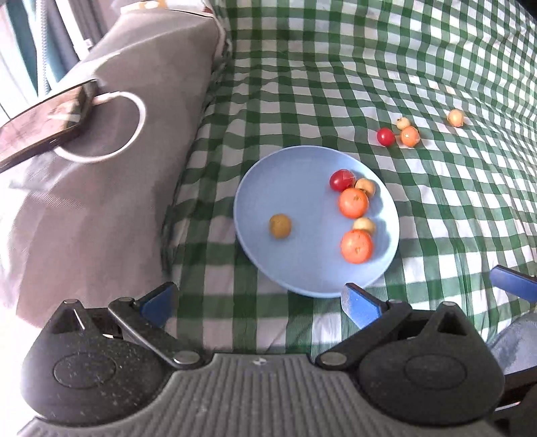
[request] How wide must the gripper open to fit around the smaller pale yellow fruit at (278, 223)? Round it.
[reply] That'd be about 2 cm.
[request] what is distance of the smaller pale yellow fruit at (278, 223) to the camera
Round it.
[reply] I'd estimate 26 cm.
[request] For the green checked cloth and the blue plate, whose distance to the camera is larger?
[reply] Looks like the green checked cloth.
